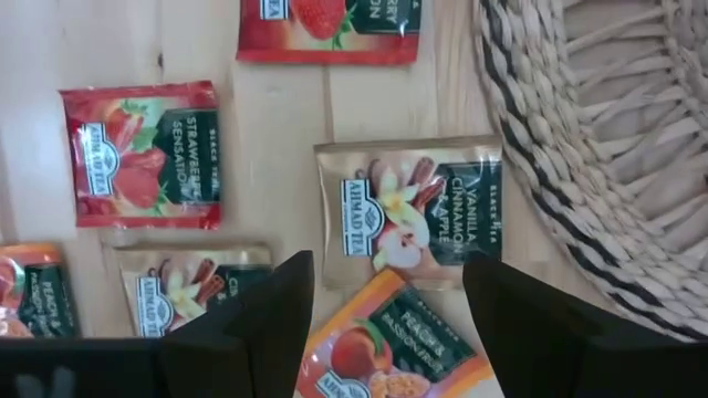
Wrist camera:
After a quarter turn clockwise of the image, which of the beige vanilla-cinnamon sachet located at (409,210) or the orange peach sachet located at (381,345) lies closer to the left edge? Return JSON.
Answer: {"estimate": "the orange peach sachet"}
Reading the picture downward from its upper edge, which comes last, the beige vanilla-cinnamon sachet located at (409,210) or the orange peach sachet located at (381,345)? Return JSON.
Answer: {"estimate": "the orange peach sachet"}
